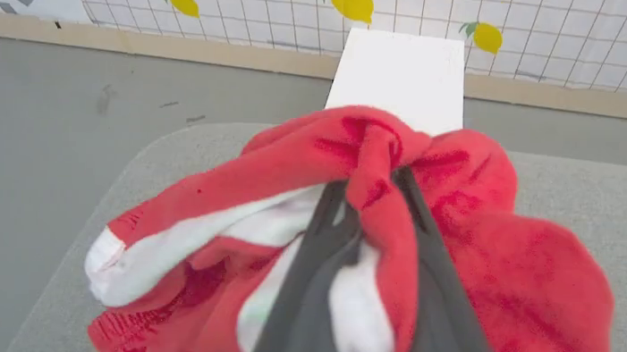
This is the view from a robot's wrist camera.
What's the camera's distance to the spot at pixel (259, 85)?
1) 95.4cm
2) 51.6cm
1) 95.4cm
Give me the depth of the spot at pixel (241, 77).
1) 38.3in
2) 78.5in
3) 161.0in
1) 38.3in
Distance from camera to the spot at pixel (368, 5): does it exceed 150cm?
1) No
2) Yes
1) No
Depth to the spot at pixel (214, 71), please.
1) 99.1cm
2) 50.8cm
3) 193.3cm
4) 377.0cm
1) 99.1cm
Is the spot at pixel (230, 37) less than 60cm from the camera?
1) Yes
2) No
2) No
